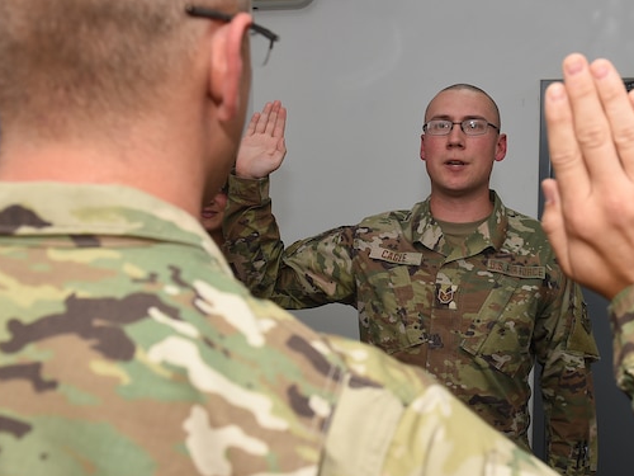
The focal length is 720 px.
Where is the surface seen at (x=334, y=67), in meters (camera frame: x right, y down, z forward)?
(0.08, -0.76, 3.26)

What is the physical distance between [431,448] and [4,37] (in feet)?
1.53

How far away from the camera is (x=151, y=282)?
1.75 feet

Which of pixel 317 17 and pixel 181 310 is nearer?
pixel 181 310

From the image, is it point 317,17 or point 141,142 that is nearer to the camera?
point 141,142

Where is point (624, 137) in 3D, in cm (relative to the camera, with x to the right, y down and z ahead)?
(26, -9, 61)

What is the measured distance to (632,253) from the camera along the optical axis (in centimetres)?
61

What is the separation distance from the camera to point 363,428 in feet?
1.69

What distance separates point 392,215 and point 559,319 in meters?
0.65

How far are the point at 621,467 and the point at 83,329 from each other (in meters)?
3.00

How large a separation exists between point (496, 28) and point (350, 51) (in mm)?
636

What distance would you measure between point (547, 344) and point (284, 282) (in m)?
0.82

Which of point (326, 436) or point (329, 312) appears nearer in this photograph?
point (326, 436)

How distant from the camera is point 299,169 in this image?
329cm

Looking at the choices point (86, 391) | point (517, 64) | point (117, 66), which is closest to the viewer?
point (86, 391)

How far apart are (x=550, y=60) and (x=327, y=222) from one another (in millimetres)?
1180

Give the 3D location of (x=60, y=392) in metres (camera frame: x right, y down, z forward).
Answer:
(-0.17, 0.10, 0.49)

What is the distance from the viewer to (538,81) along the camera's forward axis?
3059 millimetres

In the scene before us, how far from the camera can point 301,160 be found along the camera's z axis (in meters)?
3.29

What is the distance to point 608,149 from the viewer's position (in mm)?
613

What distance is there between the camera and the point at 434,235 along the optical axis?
2242 mm

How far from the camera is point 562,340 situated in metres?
2.11

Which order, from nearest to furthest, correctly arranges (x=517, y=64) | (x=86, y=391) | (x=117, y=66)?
(x=86, y=391), (x=117, y=66), (x=517, y=64)
